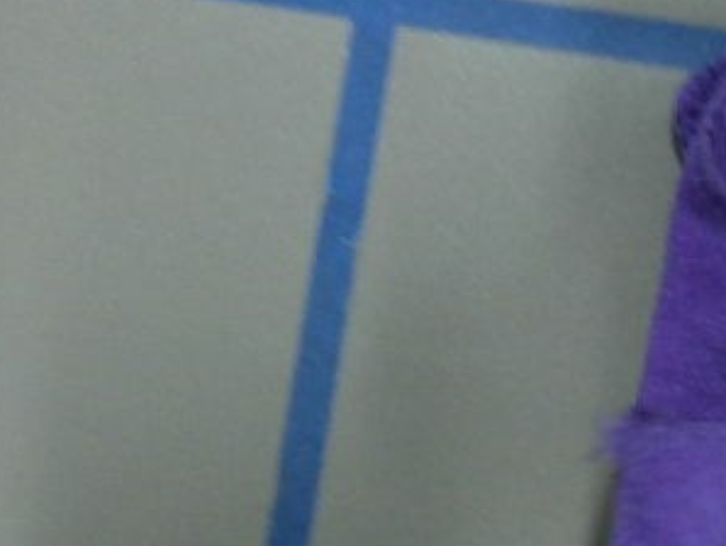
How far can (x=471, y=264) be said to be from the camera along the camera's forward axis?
24.7 cm

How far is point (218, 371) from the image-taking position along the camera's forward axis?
255 millimetres

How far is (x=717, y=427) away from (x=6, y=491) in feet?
0.522

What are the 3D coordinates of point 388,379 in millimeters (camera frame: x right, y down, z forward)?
(6, 23, 249)

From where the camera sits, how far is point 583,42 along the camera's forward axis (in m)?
0.245

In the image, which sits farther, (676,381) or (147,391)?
(147,391)

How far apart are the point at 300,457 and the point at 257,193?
5.9cm

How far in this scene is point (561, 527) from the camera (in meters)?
0.241

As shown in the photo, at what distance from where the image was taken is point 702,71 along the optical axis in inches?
9.38

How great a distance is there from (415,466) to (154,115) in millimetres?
98

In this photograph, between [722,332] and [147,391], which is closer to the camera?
[722,332]

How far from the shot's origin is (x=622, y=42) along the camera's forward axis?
24.4 centimetres

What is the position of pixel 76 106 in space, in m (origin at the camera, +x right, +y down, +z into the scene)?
(-0.064, -0.038, 0.264)

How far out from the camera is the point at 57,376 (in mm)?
262

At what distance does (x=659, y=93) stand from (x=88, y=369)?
0.141 meters

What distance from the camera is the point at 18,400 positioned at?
0.863 feet

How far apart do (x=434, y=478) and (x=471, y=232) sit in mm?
55

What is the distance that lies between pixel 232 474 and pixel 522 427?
65 millimetres

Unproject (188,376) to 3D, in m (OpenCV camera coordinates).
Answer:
(-0.039, 0.023, 0.256)

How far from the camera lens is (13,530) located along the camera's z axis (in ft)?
0.859
